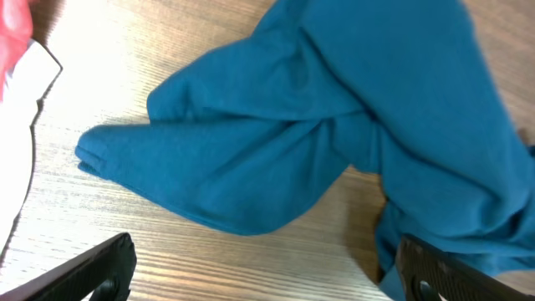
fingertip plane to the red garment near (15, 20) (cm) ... 14
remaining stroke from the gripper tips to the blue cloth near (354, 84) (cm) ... 17
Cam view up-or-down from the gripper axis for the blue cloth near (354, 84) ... up
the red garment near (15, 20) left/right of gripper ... left
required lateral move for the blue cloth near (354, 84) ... right
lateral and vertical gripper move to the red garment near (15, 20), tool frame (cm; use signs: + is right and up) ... [-18, 7]
